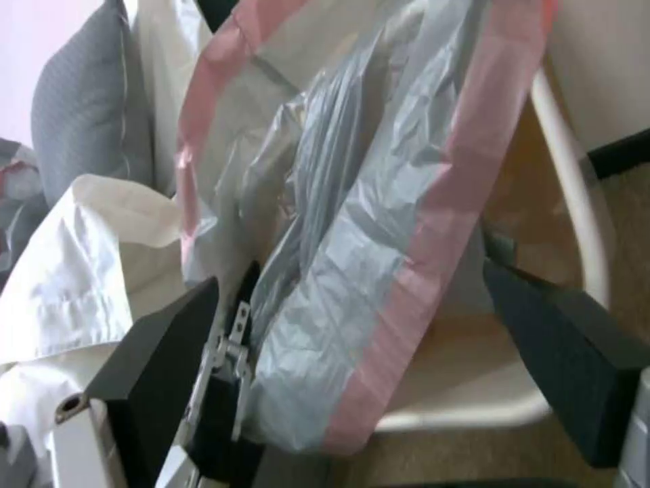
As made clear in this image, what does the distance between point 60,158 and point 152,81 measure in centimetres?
19.6

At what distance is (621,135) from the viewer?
61.2cm

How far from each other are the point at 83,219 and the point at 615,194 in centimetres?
86.5

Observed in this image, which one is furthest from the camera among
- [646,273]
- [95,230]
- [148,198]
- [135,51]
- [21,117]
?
[21,117]

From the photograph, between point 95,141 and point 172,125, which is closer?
point 95,141

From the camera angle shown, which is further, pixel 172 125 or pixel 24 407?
pixel 172 125

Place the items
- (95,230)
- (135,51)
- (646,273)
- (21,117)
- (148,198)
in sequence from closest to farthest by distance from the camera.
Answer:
(95,230)
(148,198)
(646,273)
(135,51)
(21,117)

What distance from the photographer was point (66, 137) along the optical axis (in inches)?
22.74

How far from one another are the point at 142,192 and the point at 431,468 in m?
0.593

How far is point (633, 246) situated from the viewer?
1.826 ft

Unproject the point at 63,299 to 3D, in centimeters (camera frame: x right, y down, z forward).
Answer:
(-30.6, 4.9, 38.0)

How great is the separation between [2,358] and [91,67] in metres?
0.382

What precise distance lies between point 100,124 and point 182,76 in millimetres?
171

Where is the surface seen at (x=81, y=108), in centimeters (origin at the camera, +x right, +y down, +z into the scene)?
(-42.7, -17.8, 57.0)

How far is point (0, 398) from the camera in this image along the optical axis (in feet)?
1.256

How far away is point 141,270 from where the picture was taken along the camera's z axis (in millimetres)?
397

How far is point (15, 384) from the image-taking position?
1.270 ft

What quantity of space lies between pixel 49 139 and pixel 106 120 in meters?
0.126

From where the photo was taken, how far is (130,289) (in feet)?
1.243

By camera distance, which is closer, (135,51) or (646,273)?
(646,273)

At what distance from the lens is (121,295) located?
1.230 ft

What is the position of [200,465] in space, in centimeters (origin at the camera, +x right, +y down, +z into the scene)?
(-9.2, 12.3, 24.1)

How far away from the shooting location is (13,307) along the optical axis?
38.7cm
